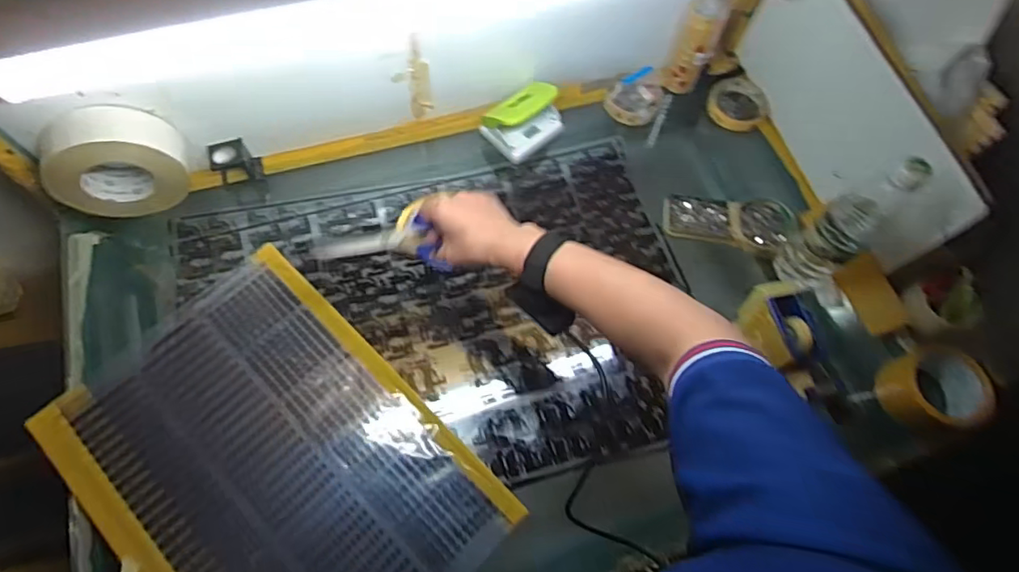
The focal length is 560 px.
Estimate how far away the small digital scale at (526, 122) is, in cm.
79.7
